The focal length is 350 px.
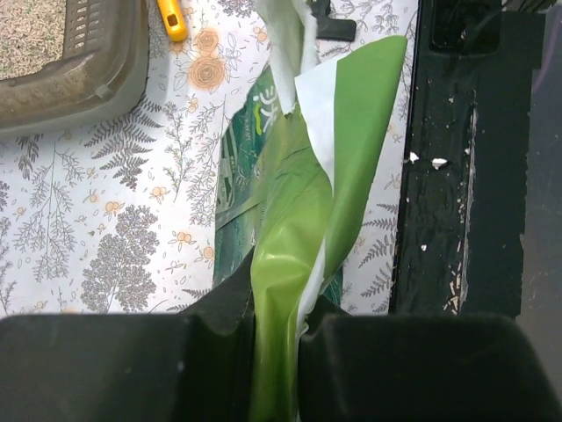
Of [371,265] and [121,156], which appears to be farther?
[121,156]

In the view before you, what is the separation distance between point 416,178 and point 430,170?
17mm

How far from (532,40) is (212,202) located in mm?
391

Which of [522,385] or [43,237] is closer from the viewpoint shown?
[522,385]

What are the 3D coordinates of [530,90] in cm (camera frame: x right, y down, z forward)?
(27.3, -13.2, 36.2)

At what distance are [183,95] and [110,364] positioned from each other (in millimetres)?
419

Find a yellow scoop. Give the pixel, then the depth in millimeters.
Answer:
(171, 17), 400 millimeters

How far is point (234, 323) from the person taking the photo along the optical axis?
0.227ft

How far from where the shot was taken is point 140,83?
1.276ft

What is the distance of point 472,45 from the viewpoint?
37.4cm

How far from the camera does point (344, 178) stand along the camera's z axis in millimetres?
82

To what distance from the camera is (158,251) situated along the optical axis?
0.388m

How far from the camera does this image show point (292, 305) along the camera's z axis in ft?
0.278

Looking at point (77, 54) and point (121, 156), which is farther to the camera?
point (121, 156)

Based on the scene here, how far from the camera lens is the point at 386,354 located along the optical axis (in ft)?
0.104

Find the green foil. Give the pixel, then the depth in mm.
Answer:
[277, 299], 85 mm

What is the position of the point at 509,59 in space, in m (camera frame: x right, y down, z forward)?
(0.255, -0.168, 0.369)

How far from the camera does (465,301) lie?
34.3cm

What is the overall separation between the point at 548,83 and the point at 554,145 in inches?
2.70
